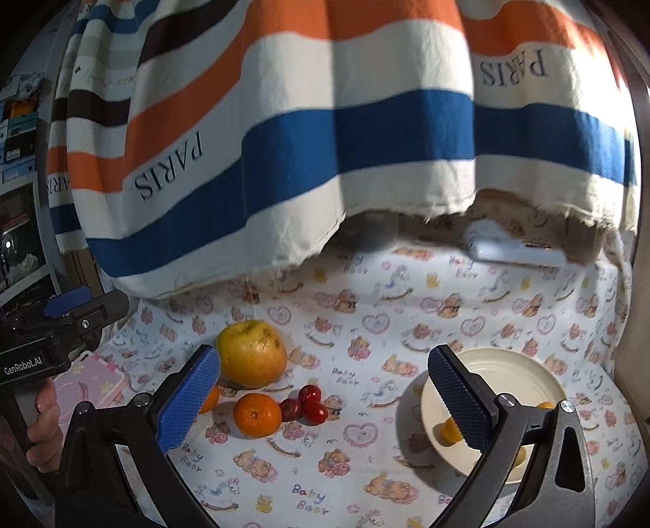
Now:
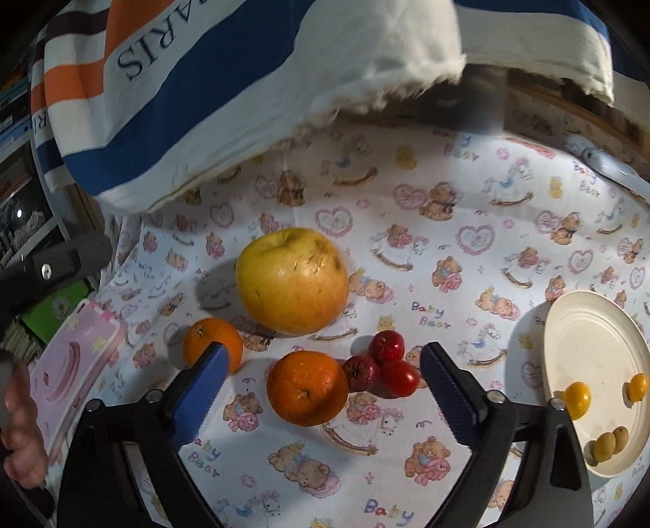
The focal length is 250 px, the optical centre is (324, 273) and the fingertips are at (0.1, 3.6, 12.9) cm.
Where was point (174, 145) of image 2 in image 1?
[177, 258]
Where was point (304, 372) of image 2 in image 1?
[253, 402]
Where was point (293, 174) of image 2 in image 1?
[252, 284]
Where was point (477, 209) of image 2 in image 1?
[373, 303]
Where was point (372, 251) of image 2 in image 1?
[306, 334]
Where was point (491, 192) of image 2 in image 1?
[380, 292]
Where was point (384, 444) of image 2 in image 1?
[305, 452]
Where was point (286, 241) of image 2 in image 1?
[246, 329]
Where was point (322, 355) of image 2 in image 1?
[266, 395]
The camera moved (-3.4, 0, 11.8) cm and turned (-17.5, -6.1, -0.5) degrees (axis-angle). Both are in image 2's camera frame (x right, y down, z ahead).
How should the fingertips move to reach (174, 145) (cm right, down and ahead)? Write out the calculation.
Same point in image 1: (177, 258)
Lens distortion: too large to triangulate
Depth by eye: about 15.5 cm
Right of the camera: about -12.2 cm
Down from the camera: about -10.4 cm
Offset = (right, down, depth) - fingertips = (-12.2, -10.4, 15.5) - (0.1, 3.6, 12.9) = (-12.3, -14.0, 2.6) cm
Would closing now pinch that exact spot? no
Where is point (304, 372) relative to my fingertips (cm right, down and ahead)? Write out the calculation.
Same point in image 1: (253, 402)
Lens distortion: too large to triangulate
Depth by eye: about 13.5 cm
Right of the camera: about -1.2 cm
Down from the camera: about 5.6 cm
Offset = (right, down, depth) - fingertips = (-1.2, 5.6, 13.5) - (0.1, 3.6, 12.9) = (-1.3, 2.0, 0.6) cm
Would closing now pinch that exact spot? no
